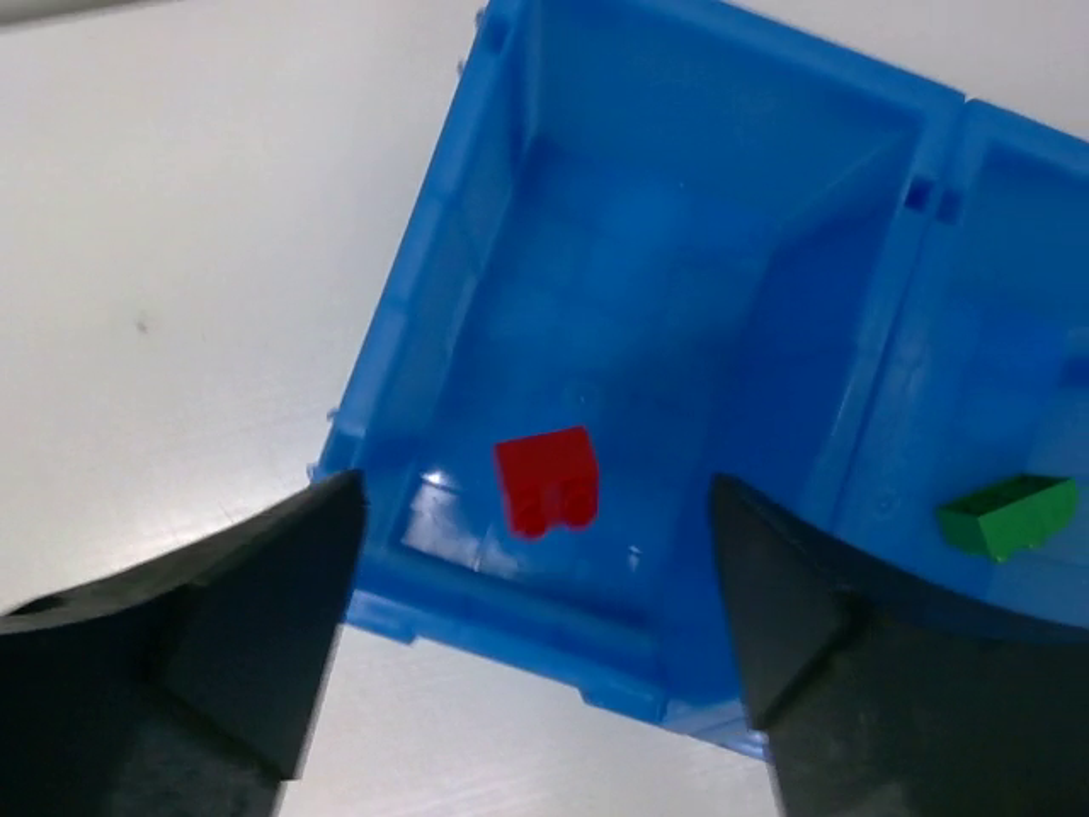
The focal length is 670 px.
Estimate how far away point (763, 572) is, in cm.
11.1
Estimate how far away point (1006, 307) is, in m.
0.319
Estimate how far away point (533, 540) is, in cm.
30.5
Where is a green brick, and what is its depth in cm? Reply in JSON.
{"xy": [1008, 518], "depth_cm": 28.7}
